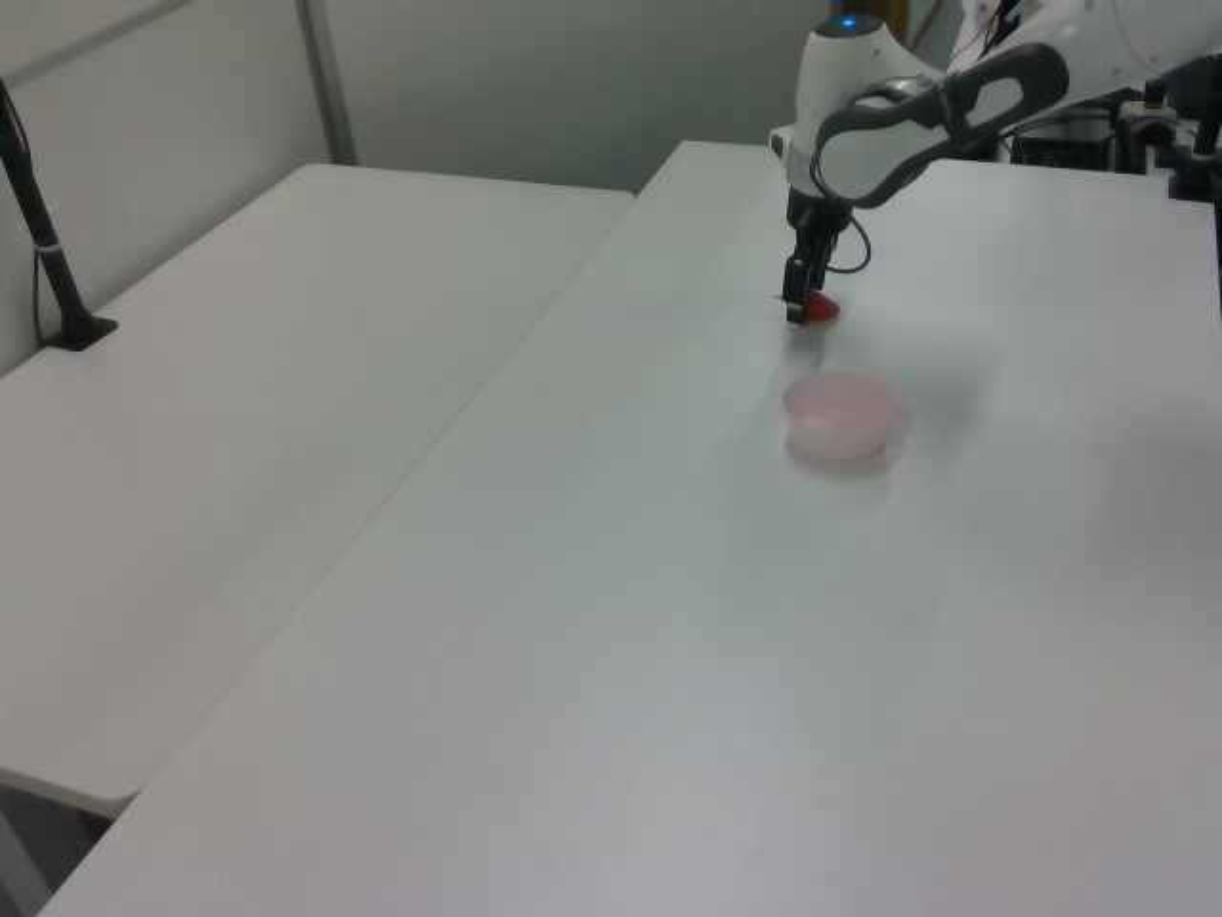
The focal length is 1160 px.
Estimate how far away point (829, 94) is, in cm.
120.0
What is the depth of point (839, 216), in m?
1.311
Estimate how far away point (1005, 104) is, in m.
1.026
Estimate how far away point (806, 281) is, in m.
1.333
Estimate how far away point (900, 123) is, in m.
1.085
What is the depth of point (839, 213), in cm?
130.7
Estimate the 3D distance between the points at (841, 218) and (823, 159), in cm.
17.6
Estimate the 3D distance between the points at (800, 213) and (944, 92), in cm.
28.4
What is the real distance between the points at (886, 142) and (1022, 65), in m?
0.140
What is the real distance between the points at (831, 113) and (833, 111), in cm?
0.3
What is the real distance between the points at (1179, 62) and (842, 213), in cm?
40.3
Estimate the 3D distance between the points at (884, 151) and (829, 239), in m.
0.271
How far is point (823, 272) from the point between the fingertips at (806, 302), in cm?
4.4
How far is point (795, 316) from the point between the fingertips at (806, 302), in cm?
4.8
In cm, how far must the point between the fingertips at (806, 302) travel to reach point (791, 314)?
5.0
